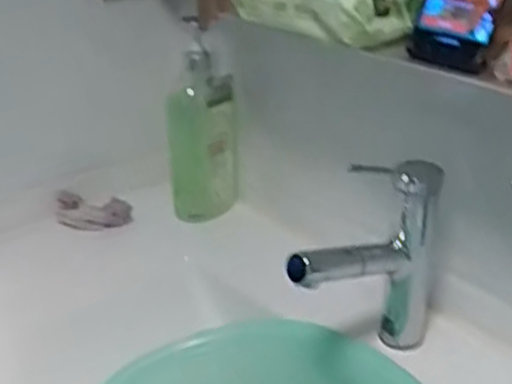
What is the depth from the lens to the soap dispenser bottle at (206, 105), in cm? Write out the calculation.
Edge pixels: (194, 16), (206, 221)
Actual span across the view ~ 28.3 cm
Span in pixels = sqrt((206 - 194)**2 + (221 - 16)**2) = 205 px
Focal length ~ 700 px
Distance from the camera = focal length * actual span / span in pixels = 700 * 28.3 / 205 = 96.6 cm
